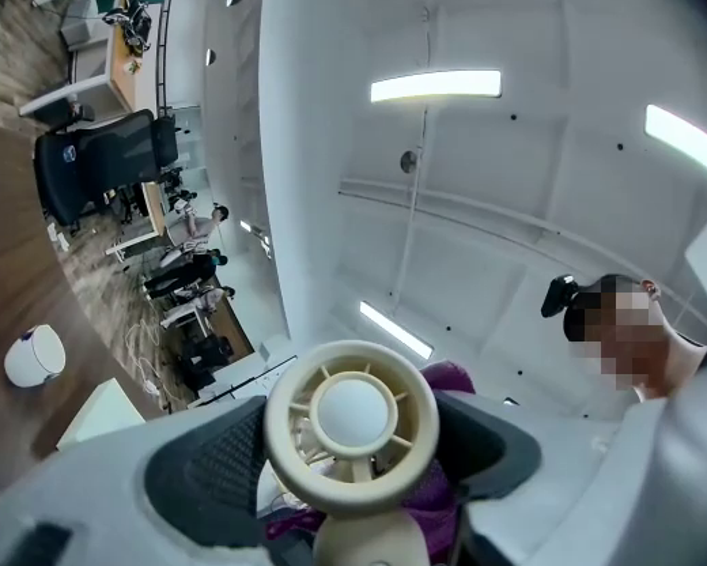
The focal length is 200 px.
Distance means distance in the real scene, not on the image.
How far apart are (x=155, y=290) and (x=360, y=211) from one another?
375.9 cm

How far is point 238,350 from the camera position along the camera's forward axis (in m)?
3.75

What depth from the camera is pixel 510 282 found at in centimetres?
196.9

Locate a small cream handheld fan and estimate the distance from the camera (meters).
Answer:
(354, 423), 0.065 meters

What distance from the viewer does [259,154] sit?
228.3cm

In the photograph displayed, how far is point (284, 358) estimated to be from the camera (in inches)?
141.73

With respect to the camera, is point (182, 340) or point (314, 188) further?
point (182, 340)

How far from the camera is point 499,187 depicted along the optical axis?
1.83 m

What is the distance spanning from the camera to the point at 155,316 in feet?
8.52

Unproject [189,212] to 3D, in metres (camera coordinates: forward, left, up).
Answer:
(2.266, 2.201, 0.984)

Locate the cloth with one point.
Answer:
(449, 387)

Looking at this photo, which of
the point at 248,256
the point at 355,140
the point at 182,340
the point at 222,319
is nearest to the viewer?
the point at 355,140

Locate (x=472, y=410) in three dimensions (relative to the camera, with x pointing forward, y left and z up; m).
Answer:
(0.060, -0.043, -0.045)

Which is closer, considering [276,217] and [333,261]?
[276,217]

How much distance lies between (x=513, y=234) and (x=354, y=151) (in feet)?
8.47

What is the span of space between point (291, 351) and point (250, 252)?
3271 millimetres

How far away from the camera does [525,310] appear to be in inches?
74.60

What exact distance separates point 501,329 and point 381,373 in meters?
2.77

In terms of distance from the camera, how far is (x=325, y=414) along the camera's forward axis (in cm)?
6.7
